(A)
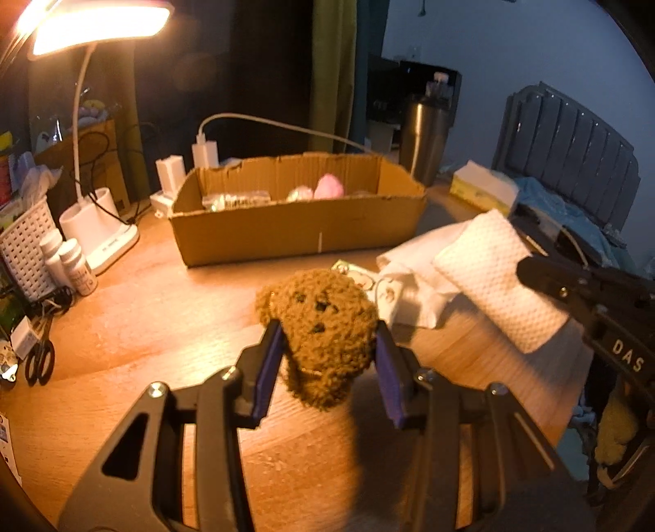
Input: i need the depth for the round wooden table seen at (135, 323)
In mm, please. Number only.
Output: 178
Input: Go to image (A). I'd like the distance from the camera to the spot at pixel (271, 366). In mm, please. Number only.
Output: 91
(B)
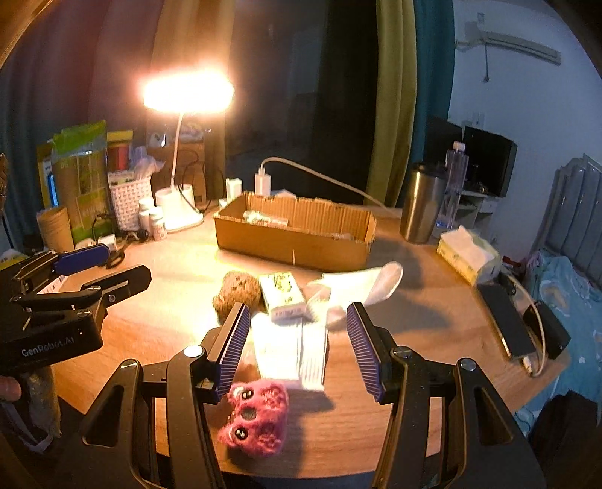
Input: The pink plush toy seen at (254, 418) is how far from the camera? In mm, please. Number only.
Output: 142
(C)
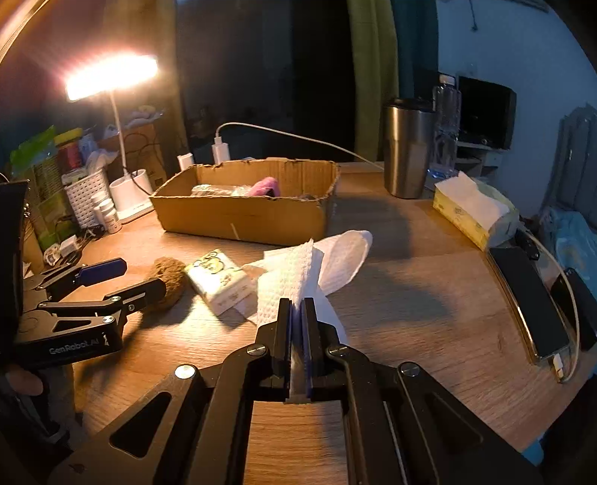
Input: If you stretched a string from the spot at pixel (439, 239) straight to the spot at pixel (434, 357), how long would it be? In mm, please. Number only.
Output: 172
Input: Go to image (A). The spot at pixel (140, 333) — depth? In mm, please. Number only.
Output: 172
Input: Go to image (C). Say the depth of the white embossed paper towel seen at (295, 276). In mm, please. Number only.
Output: 136
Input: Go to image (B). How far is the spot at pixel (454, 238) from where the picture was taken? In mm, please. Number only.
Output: 380
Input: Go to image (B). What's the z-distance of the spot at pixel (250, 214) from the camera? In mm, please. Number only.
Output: 452
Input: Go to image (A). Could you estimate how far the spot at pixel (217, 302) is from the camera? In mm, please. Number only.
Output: 210
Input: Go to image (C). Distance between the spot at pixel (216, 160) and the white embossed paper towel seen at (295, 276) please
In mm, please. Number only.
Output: 436
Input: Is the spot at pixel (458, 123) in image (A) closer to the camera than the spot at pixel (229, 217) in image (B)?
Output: no
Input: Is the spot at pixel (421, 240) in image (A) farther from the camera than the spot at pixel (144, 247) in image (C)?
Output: no
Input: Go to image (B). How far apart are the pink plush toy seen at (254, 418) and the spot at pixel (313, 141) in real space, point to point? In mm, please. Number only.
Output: 1004
